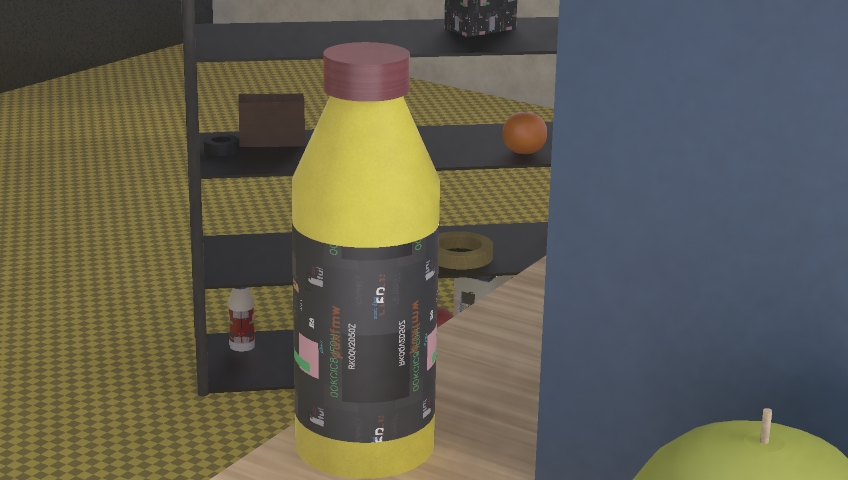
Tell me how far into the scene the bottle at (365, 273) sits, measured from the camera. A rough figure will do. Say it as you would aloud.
two feet
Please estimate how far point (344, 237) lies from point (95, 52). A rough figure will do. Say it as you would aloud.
thirteen feet
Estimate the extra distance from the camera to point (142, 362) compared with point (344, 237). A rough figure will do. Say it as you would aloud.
seven feet
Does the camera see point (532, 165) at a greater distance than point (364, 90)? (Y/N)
Y
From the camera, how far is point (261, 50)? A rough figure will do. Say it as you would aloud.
eight feet
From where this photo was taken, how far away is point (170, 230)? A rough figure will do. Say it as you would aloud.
eleven feet
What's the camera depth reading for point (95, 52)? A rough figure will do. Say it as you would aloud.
fourteen feet
